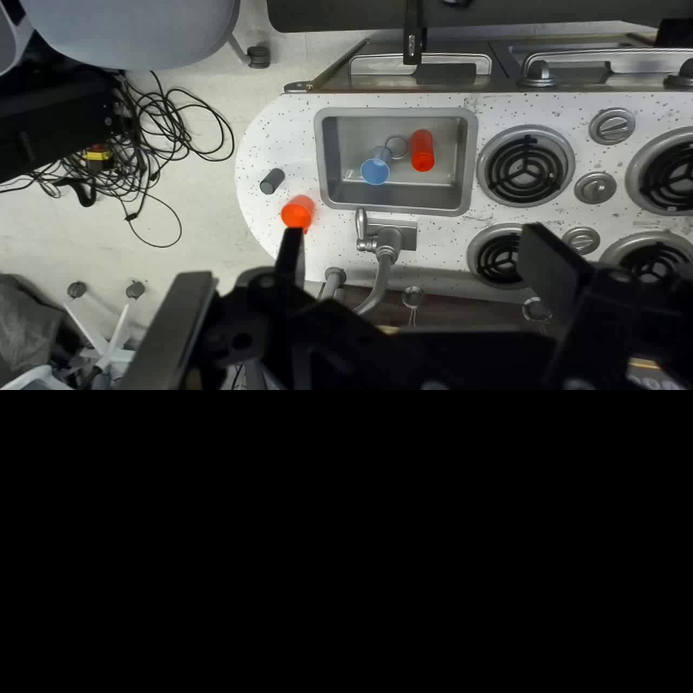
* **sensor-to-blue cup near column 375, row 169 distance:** 25 inches
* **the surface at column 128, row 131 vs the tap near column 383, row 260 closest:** The tap near column 383, row 260
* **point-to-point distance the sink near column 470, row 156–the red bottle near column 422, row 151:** 3 inches
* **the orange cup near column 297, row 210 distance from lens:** 27 inches
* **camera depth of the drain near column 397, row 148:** 26 inches
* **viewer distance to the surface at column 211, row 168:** 55 inches
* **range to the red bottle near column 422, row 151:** 23 inches
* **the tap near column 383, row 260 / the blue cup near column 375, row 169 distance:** 6 inches
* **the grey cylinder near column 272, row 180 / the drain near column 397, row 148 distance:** 9 inches
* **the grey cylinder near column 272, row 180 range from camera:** 27 inches
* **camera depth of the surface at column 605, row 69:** 24 inches
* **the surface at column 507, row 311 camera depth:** 27 inches
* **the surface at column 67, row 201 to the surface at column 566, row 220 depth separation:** 41 inches
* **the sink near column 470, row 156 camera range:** 23 inches
